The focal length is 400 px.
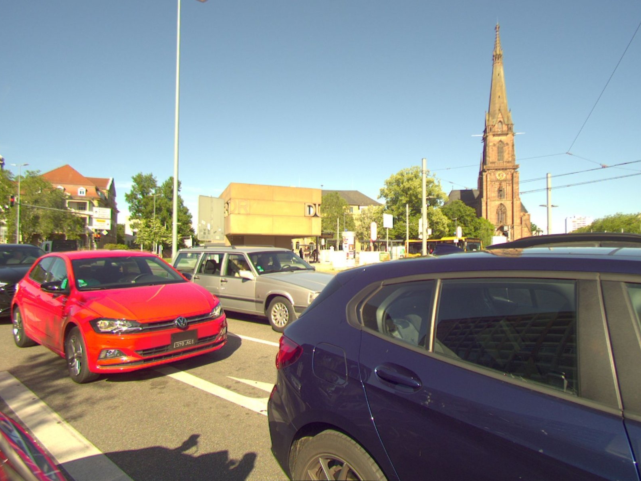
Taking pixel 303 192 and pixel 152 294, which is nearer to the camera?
pixel 152 294

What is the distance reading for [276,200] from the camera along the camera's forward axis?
39355 millimetres

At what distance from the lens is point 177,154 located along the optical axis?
1664 centimetres

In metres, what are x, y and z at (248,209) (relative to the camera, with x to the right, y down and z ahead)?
(-6.86, -2.91, 38.44)

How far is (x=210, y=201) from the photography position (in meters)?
15.1

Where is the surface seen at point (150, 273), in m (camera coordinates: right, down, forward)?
(-2.80, 0.53, 6.71)

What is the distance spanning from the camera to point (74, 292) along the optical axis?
4.76 m

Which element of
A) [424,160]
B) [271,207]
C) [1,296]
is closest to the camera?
[1,296]

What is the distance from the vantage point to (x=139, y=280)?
6330 millimetres

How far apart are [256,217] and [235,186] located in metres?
3.38

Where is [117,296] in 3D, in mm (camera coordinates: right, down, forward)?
(-2335, 624, 4701)

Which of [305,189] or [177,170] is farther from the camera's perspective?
[305,189]

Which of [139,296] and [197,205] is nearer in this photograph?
[139,296]

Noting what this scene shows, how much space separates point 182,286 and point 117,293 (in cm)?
81

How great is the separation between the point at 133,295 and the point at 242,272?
3543 mm

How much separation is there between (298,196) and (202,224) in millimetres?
25732

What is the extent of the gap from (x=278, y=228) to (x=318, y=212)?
179 inches

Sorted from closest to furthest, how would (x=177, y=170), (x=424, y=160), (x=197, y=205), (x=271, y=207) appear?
(x=197, y=205) < (x=177, y=170) < (x=424, y=160) < (x=271, y=207)

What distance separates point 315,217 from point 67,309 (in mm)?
36525

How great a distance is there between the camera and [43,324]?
5.21 meters

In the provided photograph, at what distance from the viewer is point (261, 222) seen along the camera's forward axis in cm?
3878

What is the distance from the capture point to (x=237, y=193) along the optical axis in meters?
38.1

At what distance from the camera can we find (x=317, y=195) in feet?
134
